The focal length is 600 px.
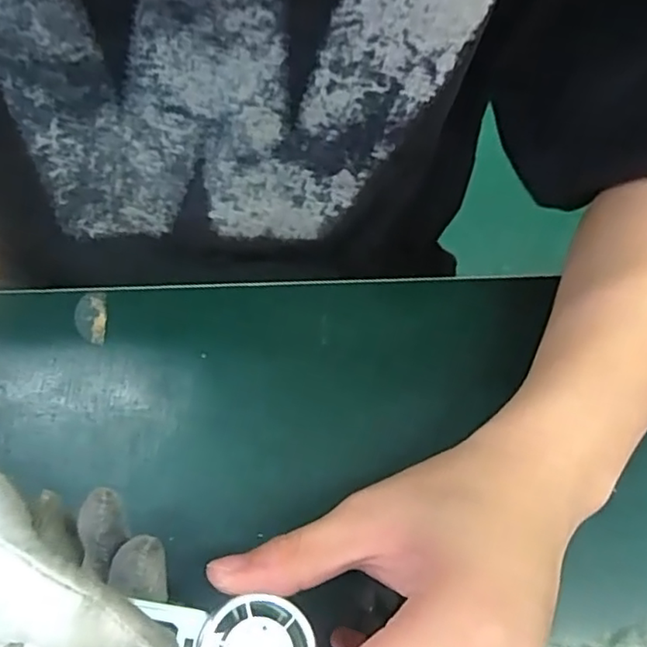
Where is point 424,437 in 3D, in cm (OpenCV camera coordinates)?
(4.8, 5.7, 29.2)

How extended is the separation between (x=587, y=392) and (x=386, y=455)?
0.09 metres

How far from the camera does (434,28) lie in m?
0.28

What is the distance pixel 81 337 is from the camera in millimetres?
300

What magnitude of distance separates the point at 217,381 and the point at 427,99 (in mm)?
162

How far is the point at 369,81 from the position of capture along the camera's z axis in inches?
12.01

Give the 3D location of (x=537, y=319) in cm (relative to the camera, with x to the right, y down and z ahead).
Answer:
(10.7, 0.1, 32.5)

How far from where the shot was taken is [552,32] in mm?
288

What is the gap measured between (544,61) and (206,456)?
23.4 centimetres

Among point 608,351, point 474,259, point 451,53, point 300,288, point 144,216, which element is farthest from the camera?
point 474,259

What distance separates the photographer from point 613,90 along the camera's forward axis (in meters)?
0.29

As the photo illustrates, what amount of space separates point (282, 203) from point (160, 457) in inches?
6.66

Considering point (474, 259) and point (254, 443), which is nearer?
point (254, 443)

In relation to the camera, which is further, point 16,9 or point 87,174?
point 87,174

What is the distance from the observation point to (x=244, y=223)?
1.237 ft

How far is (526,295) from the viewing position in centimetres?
33.3

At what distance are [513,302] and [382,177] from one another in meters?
0.10

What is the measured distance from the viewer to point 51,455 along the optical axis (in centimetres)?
26.7

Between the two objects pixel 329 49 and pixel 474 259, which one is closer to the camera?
pixel 329 49

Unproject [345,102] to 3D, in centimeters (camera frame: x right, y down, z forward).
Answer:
(0.8, -10.2, 31.7)

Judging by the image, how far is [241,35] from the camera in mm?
294

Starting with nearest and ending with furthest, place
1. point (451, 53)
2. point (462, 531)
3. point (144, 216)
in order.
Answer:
point (462, 531) < point (451, 53) < point (144, 216)

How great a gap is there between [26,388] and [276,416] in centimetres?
12.6
